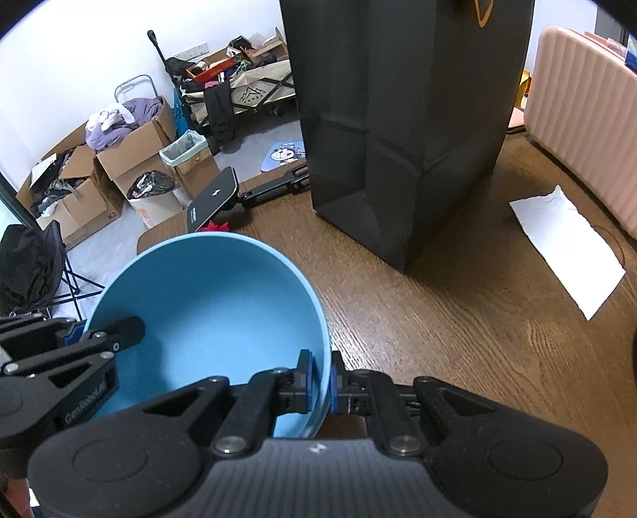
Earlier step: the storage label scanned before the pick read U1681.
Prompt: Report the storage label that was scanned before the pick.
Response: U1681

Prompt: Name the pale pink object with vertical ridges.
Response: a suitcase

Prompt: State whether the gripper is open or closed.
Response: closed on the blue bowl's rim

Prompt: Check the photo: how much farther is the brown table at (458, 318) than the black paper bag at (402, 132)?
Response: approx. 91 mm

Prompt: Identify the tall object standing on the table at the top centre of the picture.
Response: It is a black paper bag.

